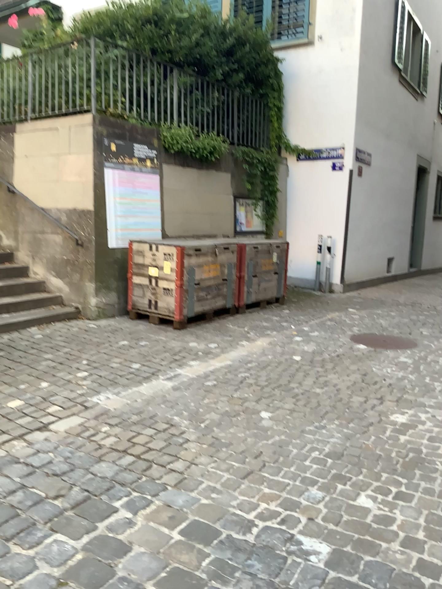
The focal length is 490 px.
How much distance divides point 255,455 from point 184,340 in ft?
8.11

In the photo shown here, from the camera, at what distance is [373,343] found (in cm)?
488

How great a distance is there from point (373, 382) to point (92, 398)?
2089 millimetres

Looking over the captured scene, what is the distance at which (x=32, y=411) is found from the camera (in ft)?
10.2

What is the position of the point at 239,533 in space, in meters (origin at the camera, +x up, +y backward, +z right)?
(-0.98, -1.95, 0.08)

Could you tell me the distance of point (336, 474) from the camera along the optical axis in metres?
2.39

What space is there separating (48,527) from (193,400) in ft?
4.87

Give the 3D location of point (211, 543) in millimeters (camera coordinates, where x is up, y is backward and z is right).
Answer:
(-986, -1893, -32)

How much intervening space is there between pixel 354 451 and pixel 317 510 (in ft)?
2.08

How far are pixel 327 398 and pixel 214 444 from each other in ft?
3.46

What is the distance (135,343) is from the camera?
15.6 feet

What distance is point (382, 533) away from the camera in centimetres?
192

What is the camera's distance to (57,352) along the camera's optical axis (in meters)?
4.29

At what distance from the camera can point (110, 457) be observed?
255 centimetres

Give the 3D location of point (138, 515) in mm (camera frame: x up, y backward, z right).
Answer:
(-958, -2062, -345)

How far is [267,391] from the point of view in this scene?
3.56 meters

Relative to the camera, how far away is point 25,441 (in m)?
2.73
